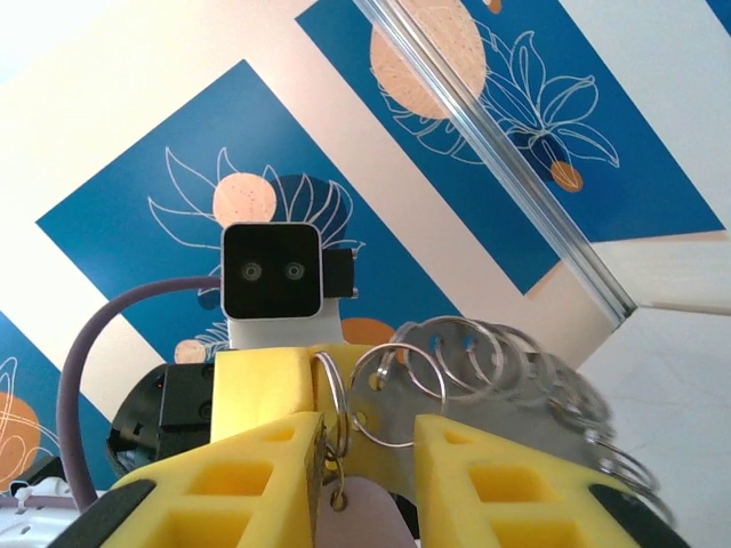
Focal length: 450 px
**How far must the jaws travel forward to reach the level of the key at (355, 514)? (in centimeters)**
1.1 centimeters.

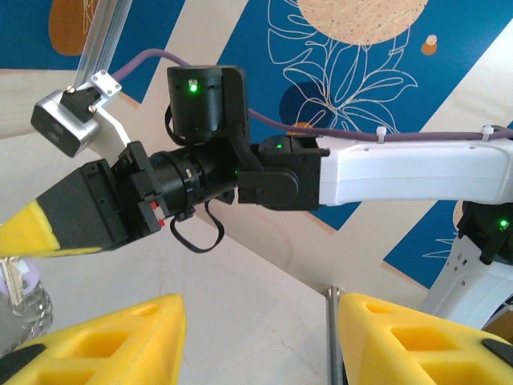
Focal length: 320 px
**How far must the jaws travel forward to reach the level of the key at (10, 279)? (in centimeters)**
8.8 centimeters.

